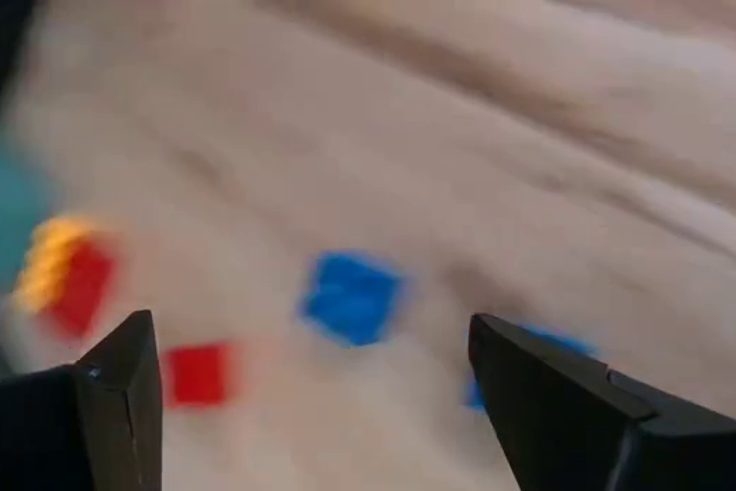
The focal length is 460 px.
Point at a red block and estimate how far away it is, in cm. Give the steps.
Pixel: (196, 366)
Edge pixels: (195, 346), (197, 405)
Size in pixels = √((197 − 195)² + (405 − 346)²) = 59 px
True size ≈ 3.0 cm
Depth = focal length × true size / size in pixels = 460 × 3.0 / 59 = 23.4 cm
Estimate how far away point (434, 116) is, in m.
0.198
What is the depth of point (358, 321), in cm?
18.6
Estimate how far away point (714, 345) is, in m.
0.142
